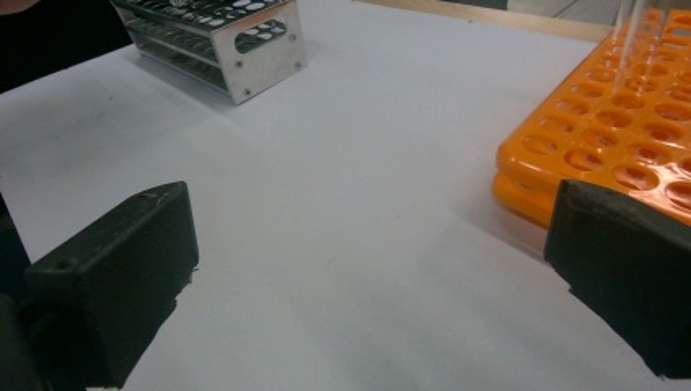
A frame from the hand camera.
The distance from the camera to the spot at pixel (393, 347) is 17.5cm.
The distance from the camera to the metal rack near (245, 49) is 34.8cm.
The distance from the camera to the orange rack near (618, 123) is 20.5cm.
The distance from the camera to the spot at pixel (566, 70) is 33.3cm.
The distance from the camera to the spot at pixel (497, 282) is 19.3cm.
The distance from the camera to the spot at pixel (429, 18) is 46.1cm.
